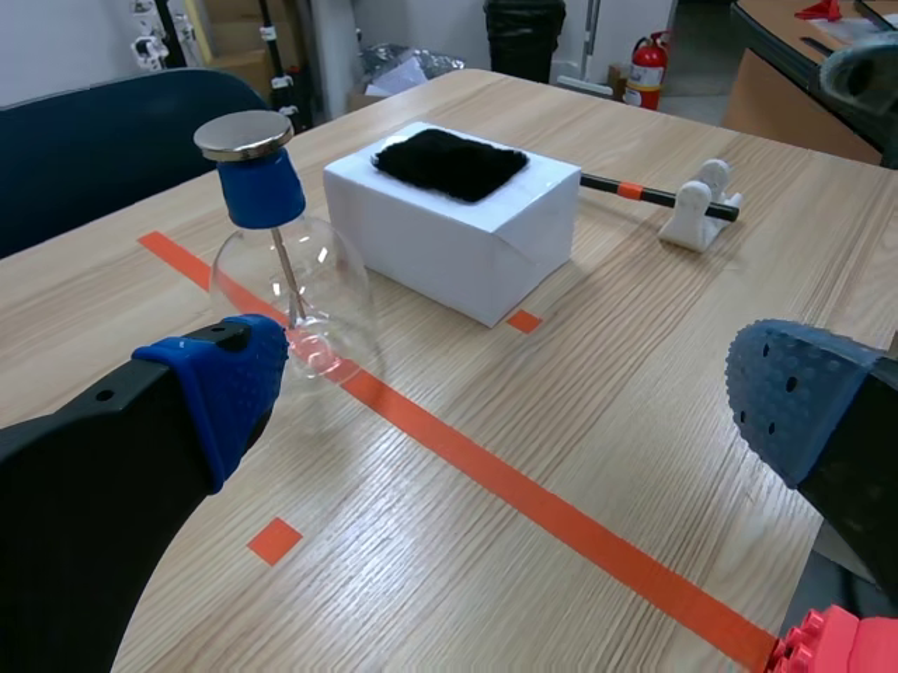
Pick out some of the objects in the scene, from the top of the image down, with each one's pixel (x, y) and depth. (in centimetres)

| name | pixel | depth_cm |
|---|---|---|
| black trash bin | [524, 34] | 217.5 |
| red fire extinguisher | [650, 55] | 228.0 |
| cardboard box | [254, 66] | 205.2 |
| cardboard box | [618, 73] | 239.9 |
| cardboard box | [357, 100] | 218.5 |
| dark blue chair | [69, 160] | 53.1 |
| black fur patch | [449, 164] | 38.7 |
| black rod | [630, 191] | 47.5 |
| white plastic stand | [688, 227] | 43.8 |
| white box | [479, 260] | 35.6 |
| clear glass flask | [281, 262] | 29.2 |

